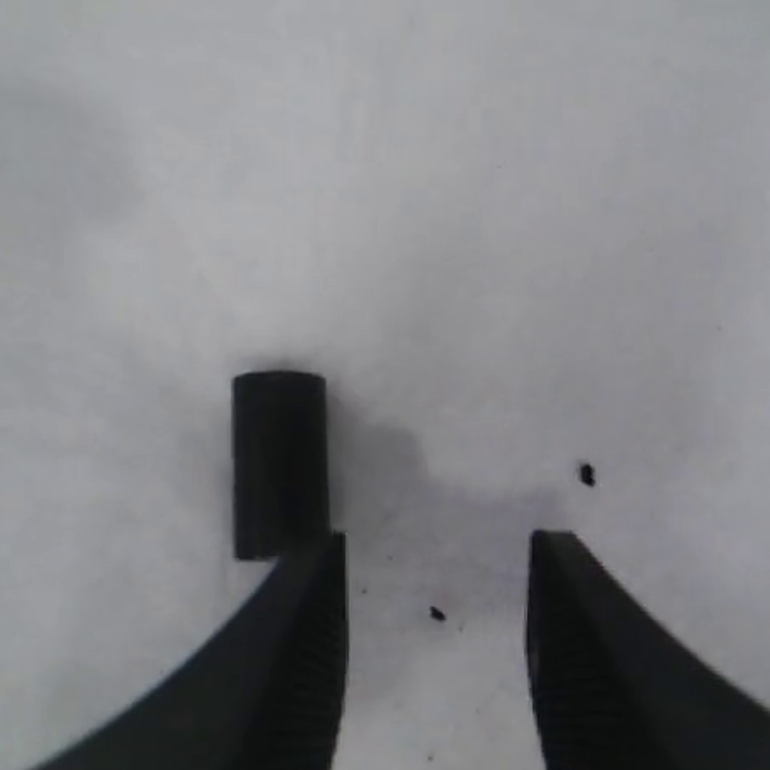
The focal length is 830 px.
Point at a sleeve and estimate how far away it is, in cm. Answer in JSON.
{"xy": [278, 464], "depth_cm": 15.1}
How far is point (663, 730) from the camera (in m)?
0.070
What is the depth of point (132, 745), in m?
0.068
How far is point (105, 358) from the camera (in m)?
0.162
